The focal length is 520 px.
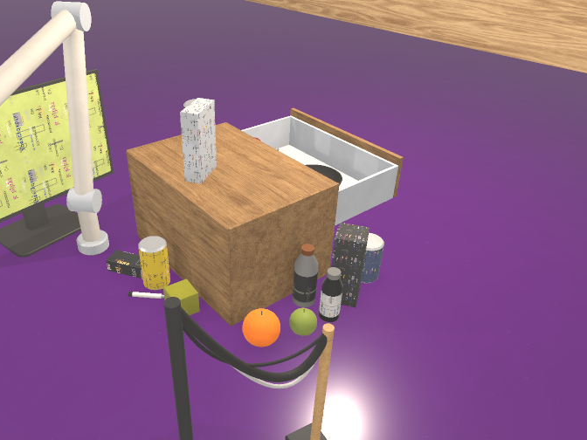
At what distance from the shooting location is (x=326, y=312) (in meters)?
1.18

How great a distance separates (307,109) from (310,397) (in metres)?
1.54

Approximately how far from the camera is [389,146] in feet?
6.63

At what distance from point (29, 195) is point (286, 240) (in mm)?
735

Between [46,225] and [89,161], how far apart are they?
310mm

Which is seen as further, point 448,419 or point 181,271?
point 181,271

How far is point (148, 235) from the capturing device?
4.489 ft

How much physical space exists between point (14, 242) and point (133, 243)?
31.7 centimetres

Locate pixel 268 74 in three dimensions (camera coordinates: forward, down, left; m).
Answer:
(2.706, -0.763, 0.131)

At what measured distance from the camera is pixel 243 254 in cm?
108.3

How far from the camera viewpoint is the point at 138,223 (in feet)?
4.59

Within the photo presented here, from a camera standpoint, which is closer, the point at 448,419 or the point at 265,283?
the point at 448,419

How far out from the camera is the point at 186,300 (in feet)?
3.79

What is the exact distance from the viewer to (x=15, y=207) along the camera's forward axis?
4.393 feet

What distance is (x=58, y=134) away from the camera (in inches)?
53.93

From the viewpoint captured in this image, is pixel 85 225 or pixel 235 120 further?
pixel 235 120

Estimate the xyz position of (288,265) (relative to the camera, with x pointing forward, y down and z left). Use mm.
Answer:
(1210, 108, 12)

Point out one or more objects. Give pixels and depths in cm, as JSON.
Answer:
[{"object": "box", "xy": [198, 140], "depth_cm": 110.9}, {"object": "can", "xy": [154, 262], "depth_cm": 120.2}, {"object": "monitor", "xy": [13, 166], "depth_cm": 129.4}, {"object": "bottle", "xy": [331, 296], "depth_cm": 115.2}]
